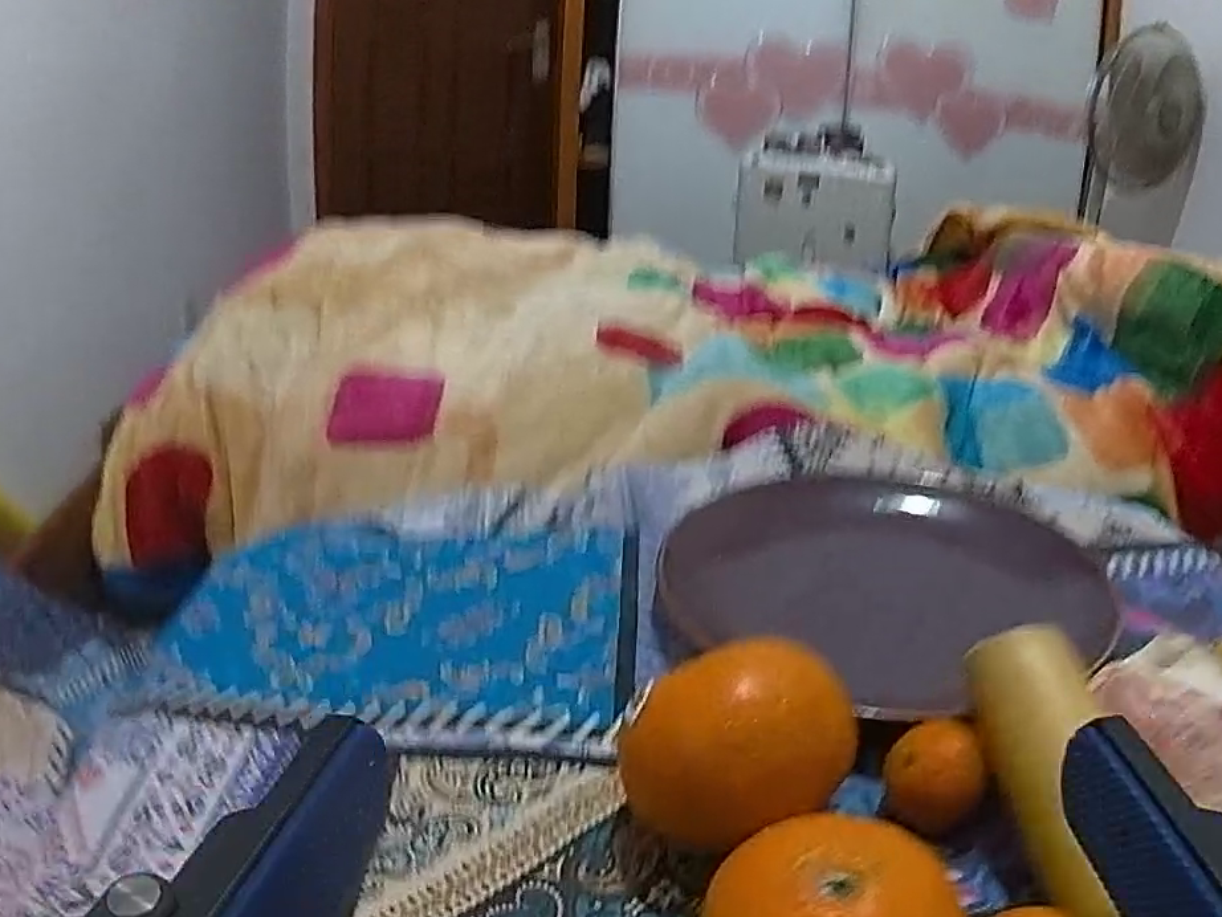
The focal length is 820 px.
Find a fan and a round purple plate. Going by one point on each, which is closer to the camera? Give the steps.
Fan: at (1148, 88), depth ~ 153.8 cm
Round purple plate: at (891, 578), depth ~ 35.5 cm
Comparison: 35.5 < 153.8
Closer to the camera: round purple plate
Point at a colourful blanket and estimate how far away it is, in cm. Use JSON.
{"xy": [382, 363], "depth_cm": 62.7}
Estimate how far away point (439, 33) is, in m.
2.253
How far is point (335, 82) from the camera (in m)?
2.269
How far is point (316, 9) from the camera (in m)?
2.122
